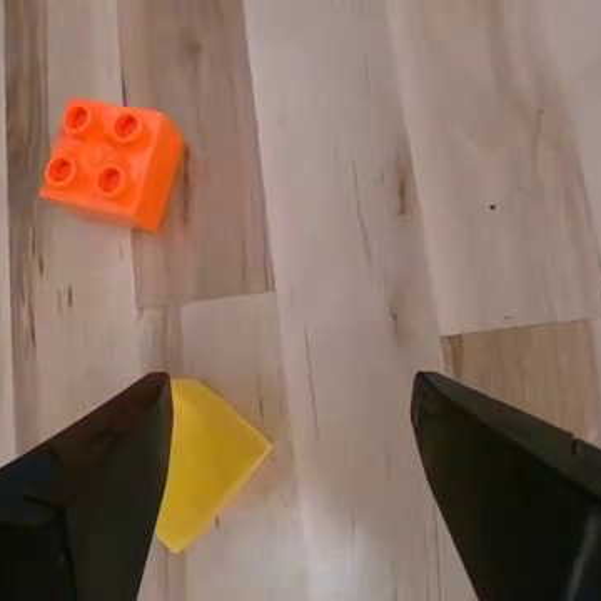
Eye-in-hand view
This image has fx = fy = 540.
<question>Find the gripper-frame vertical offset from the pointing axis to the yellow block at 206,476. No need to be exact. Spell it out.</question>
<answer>Down by three centimetres</answer>
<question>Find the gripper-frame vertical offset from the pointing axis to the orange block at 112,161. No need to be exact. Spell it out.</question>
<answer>Up by four centimetres</answer>
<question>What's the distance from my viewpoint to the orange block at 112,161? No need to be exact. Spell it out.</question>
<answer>Sixteen centimetres</answer>
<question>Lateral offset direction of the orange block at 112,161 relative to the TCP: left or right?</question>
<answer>Left</answer>
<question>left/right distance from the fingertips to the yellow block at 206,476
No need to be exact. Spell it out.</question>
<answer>Left by two centimetres</answer>
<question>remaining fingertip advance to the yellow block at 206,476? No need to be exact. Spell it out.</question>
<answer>One centimetre</answer>
